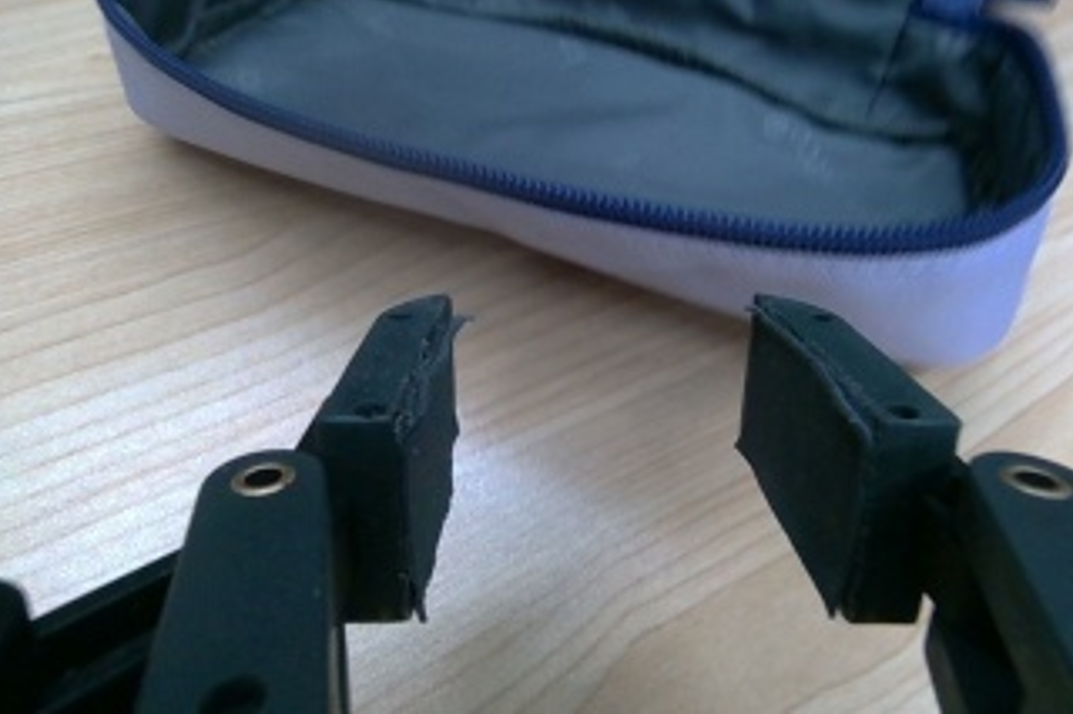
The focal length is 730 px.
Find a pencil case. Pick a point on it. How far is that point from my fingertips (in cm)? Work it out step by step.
Where the fingertips would meet: at (592, 360), depth ≈ 11.4 cm
Pencil case: at (608, 112), depth ≈ 19.9 cm
Ahead = object depth - fingertip depth = 19.9 - 11.4 = 8.5 cm
Right of the fingertips ≈ 1.2 cm
Down from the fingertips ≈ -6.2 cm
Straight-line distance = √(ahead² + right² + down²) = √(8.5² + 1.2² + (-6.2)²) = 10.6 cm
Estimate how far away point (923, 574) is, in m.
0.073
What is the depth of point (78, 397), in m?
0.150
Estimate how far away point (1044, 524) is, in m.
0.061
